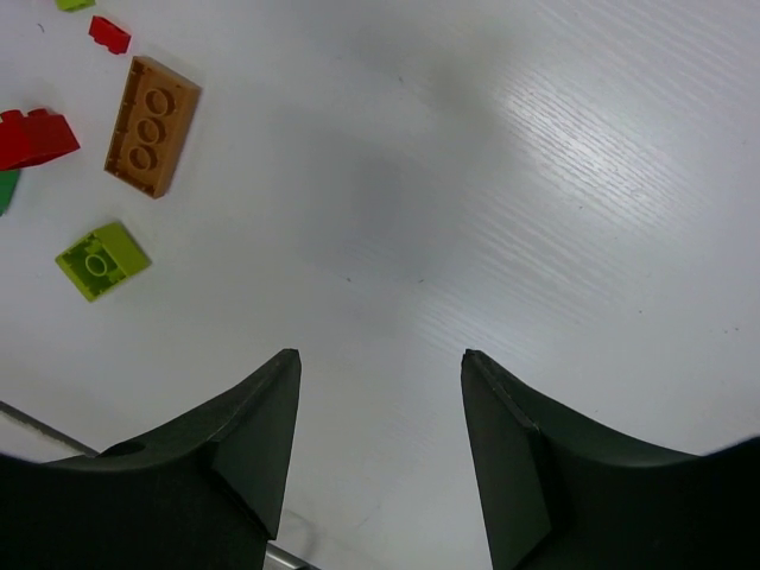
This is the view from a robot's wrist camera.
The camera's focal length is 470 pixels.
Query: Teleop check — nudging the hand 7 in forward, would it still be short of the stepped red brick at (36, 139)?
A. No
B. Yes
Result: A
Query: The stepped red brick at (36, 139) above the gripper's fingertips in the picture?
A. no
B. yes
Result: B
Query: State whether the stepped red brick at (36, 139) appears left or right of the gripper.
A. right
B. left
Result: B
